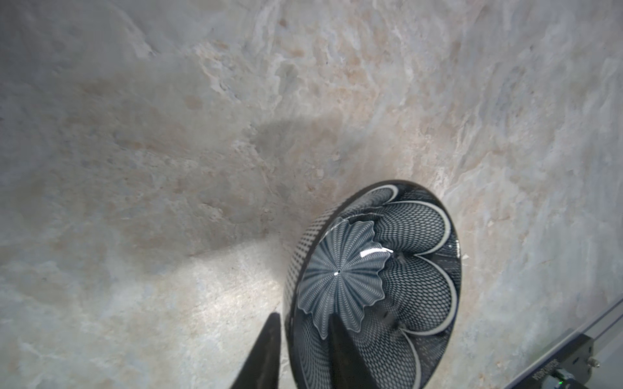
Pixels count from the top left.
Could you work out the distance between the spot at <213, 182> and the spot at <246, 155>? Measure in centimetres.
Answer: 2.5cm.
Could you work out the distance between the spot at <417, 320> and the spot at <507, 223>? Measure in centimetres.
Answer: 18.4cm.
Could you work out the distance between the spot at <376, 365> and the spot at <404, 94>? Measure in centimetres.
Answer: 17.4cm.
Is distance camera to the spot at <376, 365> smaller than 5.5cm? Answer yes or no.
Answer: No.
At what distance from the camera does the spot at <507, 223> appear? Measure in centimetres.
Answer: 23.1cm.
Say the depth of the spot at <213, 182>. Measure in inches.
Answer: 5.2in.
